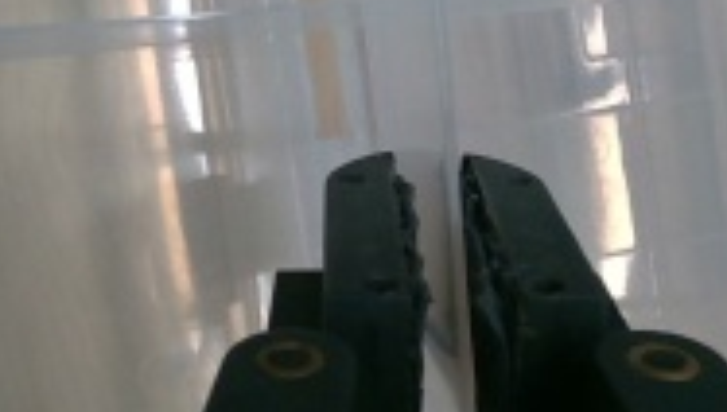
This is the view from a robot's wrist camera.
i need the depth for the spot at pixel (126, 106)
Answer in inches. 10.5 inches
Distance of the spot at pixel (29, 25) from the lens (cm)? 25.7 centimeters
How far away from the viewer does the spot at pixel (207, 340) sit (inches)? 10.8 inches
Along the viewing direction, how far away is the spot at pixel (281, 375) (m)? 0.069 meters
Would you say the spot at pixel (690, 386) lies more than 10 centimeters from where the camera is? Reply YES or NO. NO
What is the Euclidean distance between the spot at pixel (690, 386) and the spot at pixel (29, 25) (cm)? 23.9 centimeters
